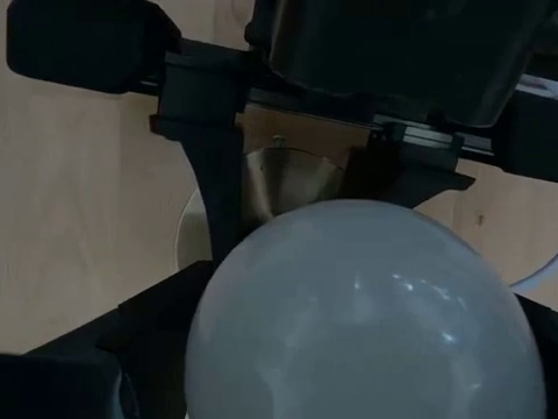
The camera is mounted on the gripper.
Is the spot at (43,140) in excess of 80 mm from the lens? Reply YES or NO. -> YES.
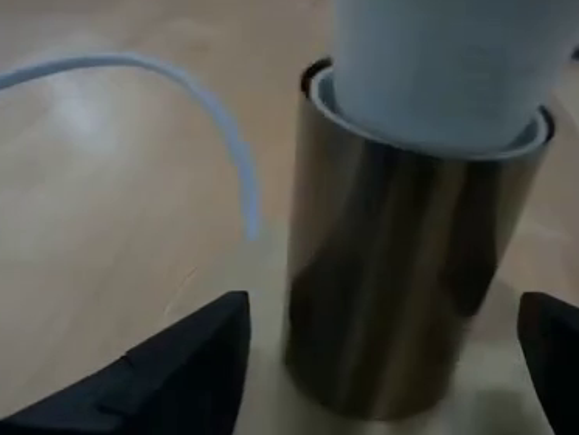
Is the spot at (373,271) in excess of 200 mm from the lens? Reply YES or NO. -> NO.
